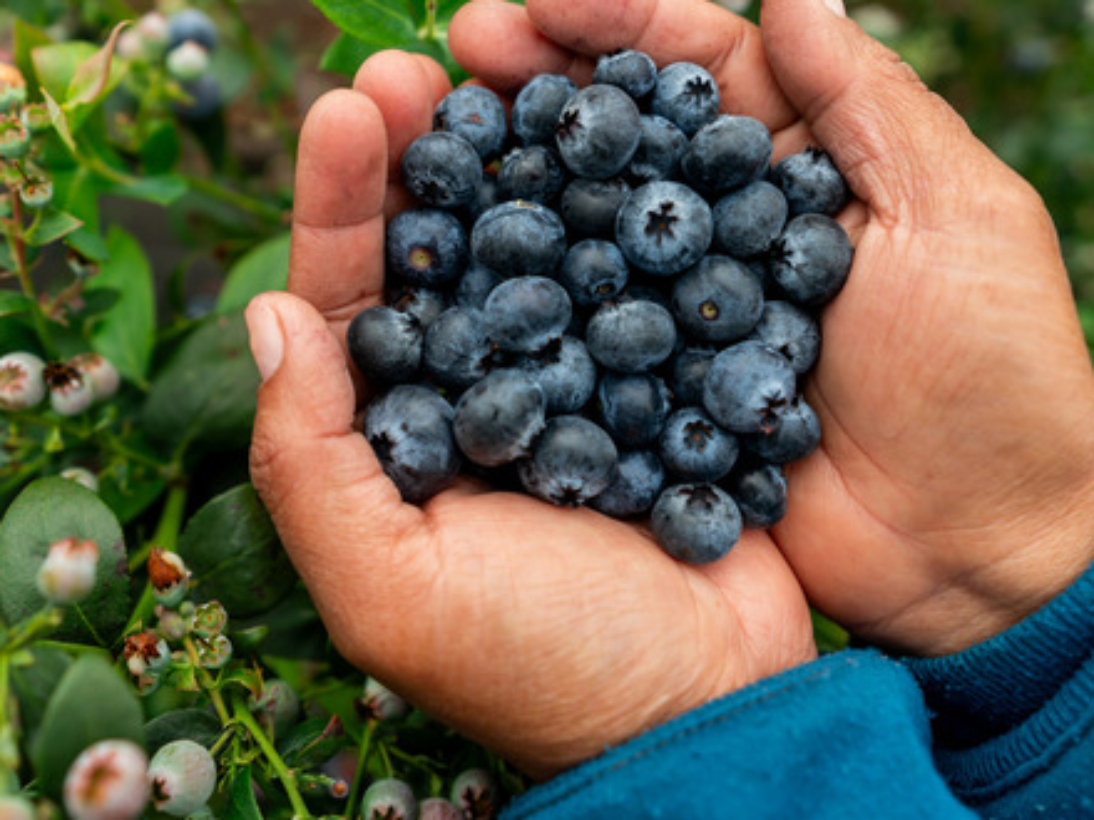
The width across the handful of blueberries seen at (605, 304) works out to 8.1 centimetres.
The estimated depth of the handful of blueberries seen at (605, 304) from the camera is 20.1 centimetres.
